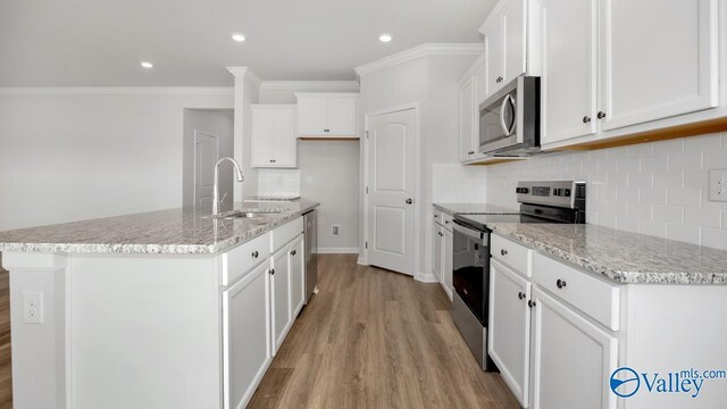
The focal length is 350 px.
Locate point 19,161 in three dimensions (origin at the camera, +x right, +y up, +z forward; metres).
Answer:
(-5.59, 0.69, 5.71)

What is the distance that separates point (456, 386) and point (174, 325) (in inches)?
55.5

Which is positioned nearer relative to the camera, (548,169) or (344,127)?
(548,169)

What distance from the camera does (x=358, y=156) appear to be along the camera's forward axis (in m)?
5.34

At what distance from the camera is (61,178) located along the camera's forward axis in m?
5.76

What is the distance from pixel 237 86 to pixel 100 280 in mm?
3961

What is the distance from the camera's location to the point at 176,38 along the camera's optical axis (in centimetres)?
375

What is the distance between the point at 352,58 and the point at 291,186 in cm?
211

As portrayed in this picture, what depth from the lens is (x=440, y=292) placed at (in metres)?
3.48

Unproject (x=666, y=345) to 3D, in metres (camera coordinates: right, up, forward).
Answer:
(0.80, -0.37, 0.92)

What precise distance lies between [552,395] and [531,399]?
197 millimetres

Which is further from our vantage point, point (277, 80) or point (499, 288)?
point (277, 80)

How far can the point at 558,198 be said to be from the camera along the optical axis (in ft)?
7.08

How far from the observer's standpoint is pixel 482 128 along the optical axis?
271cm

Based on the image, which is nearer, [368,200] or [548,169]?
[548,169]

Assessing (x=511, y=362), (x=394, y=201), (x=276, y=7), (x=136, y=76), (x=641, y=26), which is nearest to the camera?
(x=641, y=26)

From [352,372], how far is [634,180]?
5.67ft

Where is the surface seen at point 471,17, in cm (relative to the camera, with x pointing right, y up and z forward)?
(99, 171, 321)

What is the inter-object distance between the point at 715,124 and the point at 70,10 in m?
4.54

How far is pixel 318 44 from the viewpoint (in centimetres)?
385

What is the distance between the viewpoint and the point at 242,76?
15.4 ft

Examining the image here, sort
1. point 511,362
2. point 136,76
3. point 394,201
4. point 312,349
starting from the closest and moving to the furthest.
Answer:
point 511,362, point 312,349, point 394,201, point 136,76

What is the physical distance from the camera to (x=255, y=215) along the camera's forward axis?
2.55 meters
